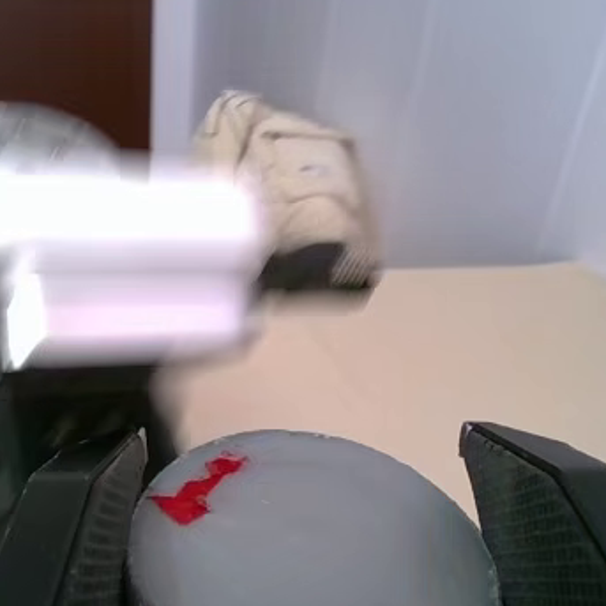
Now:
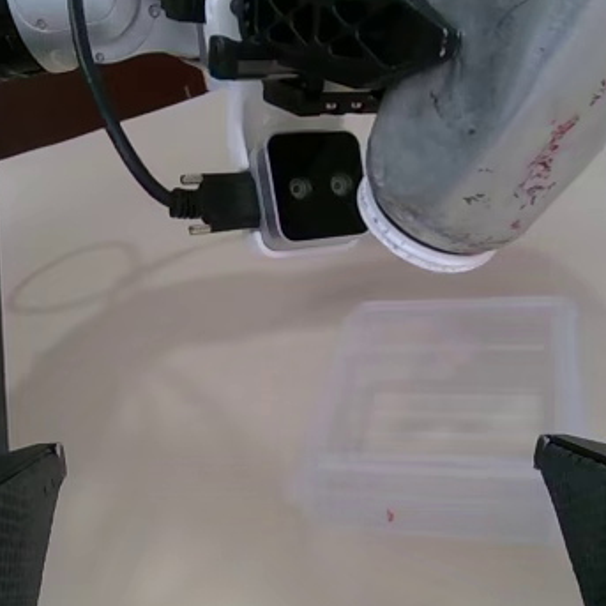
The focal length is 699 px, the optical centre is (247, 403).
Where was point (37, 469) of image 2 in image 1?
on the gripper
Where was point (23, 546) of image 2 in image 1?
on the gripper
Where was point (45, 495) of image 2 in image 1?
on the gripper
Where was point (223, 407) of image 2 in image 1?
out of view
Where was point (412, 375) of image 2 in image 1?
out of view
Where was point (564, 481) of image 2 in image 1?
on the gripper
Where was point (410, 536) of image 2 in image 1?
out of view
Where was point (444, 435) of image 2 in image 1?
out of view
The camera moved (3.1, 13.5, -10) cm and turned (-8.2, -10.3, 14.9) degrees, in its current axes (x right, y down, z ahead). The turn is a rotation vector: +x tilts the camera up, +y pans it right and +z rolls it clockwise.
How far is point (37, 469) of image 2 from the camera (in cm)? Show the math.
Match in image 1: it moves with the camera, so can't triangulate
Estimated depth ≈ 9.2 cm
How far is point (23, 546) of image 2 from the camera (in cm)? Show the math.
Match in image 1: it moves with the camera, so can't triangulate
Estimated depth ≈ 8.6 cm
